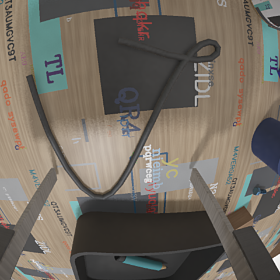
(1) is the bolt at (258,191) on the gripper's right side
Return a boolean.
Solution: true
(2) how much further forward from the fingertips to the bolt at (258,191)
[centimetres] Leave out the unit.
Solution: 0.7
